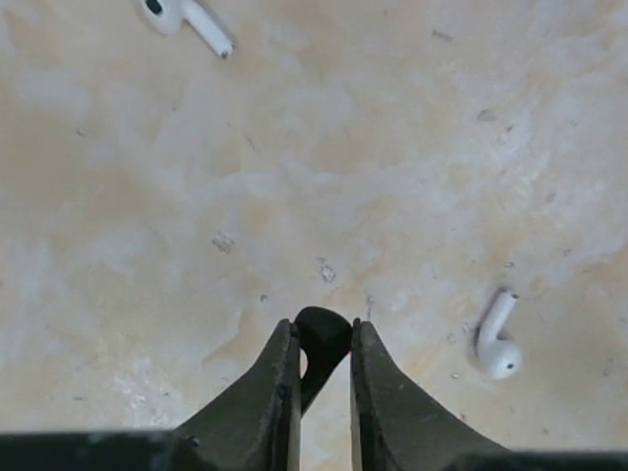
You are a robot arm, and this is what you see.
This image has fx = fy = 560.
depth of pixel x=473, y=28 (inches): 7.7
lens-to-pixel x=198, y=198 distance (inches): 8.0
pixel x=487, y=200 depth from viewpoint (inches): 8.0
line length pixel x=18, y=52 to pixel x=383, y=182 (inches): 5.2
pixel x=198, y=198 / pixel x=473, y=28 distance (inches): 4.4
